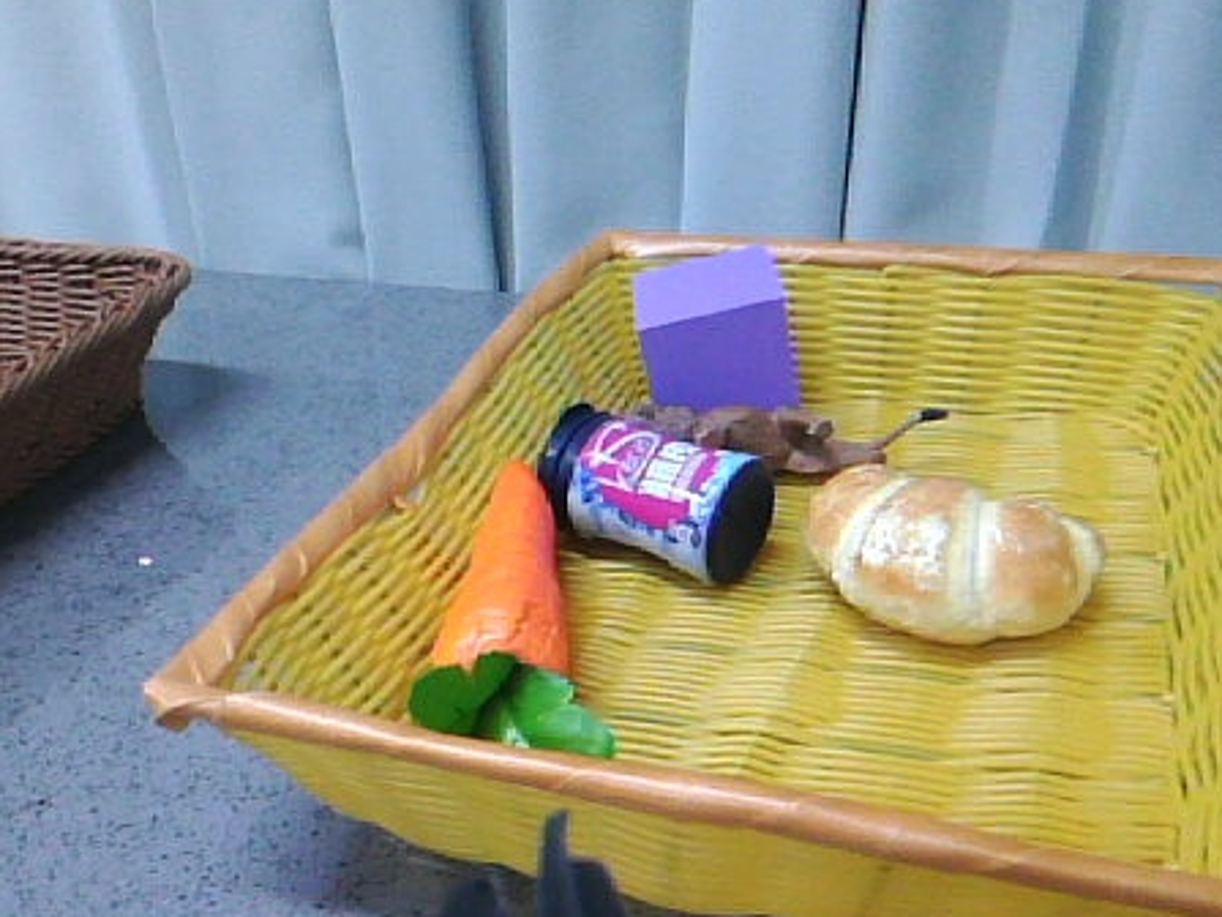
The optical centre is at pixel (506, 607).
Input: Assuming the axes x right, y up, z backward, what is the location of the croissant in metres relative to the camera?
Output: [0.139, 0.014, -0.424]
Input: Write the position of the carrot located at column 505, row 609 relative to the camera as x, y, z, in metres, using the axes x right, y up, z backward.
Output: [0.000, -0.001, -0.400]
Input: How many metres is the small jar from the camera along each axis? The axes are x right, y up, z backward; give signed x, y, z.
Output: [0.047, 0.043, -0.479]
